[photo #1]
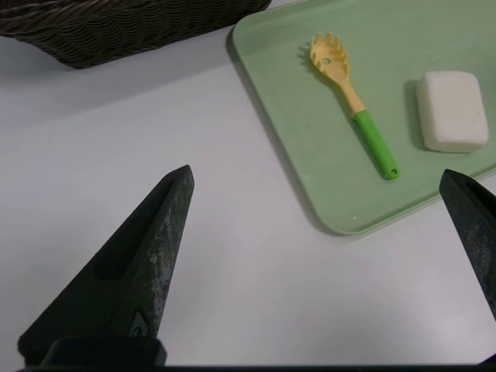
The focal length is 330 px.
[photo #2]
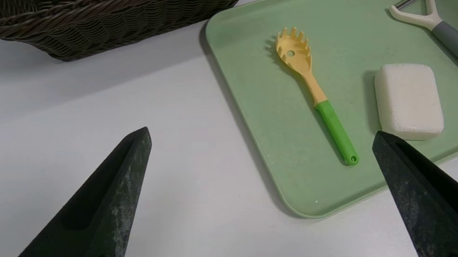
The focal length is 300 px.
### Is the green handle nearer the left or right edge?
right

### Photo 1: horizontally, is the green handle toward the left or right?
right

